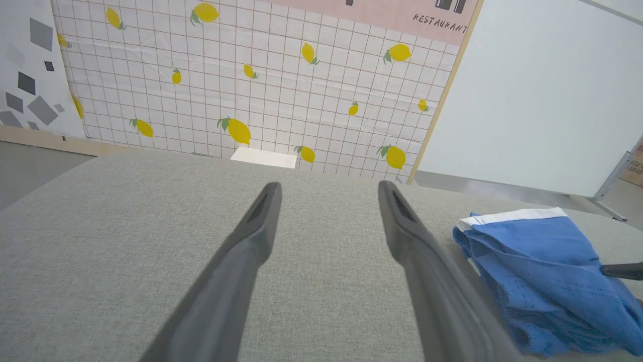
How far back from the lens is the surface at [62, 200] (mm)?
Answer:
270 mm
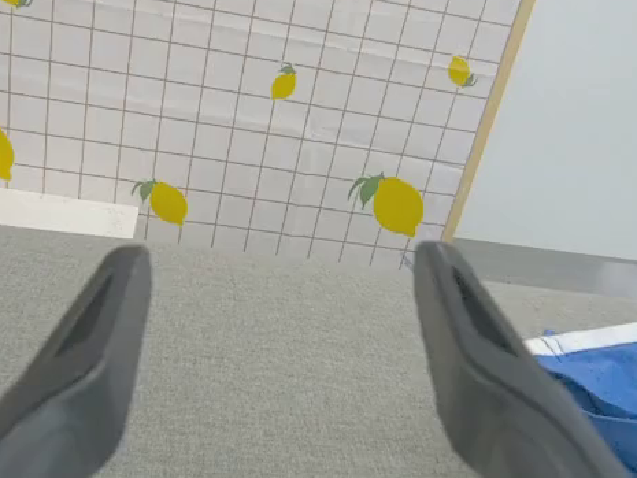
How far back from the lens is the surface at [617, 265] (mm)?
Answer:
1318 mm
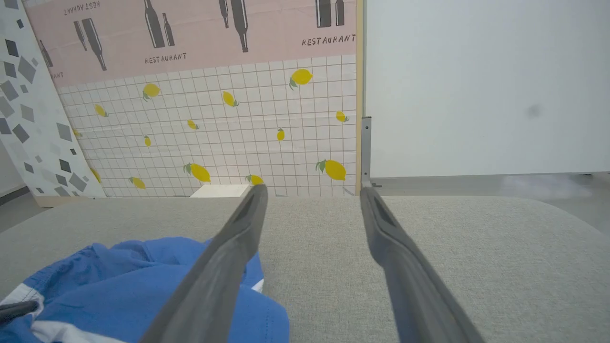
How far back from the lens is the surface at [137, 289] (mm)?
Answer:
189 mm
